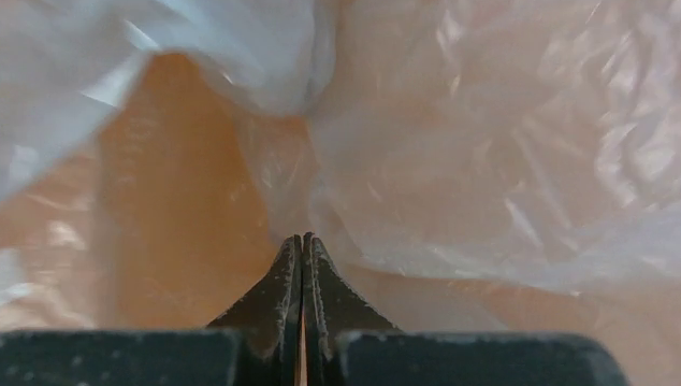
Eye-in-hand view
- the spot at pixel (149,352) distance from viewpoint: 0.032 m.
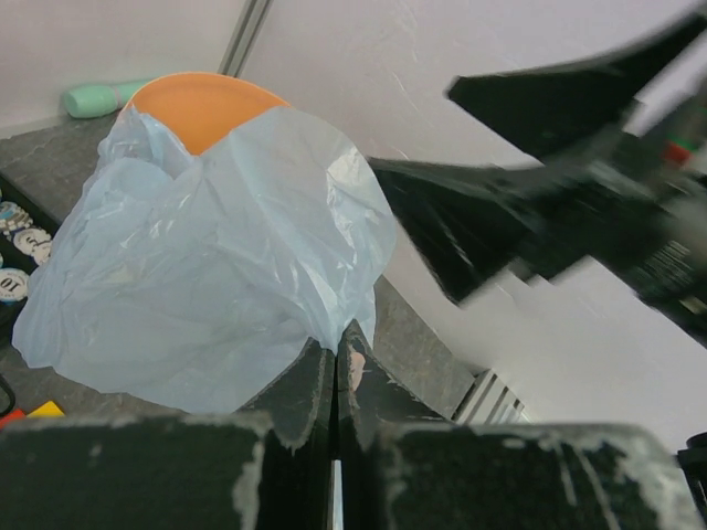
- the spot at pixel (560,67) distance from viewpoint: 0.235 m.
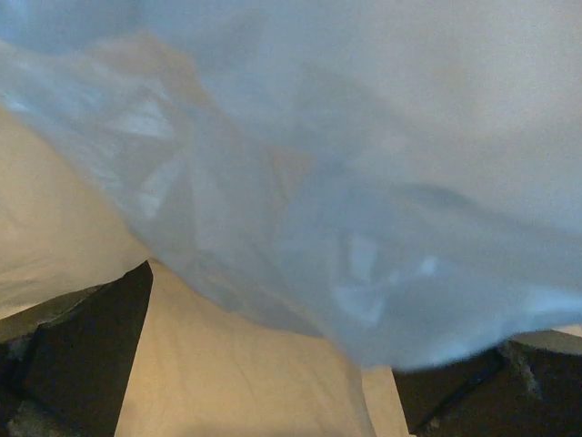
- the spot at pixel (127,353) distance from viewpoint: 0.122 m.
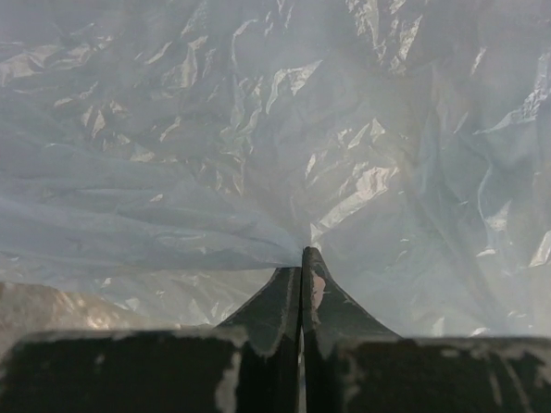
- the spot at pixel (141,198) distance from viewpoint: 0.193 m.
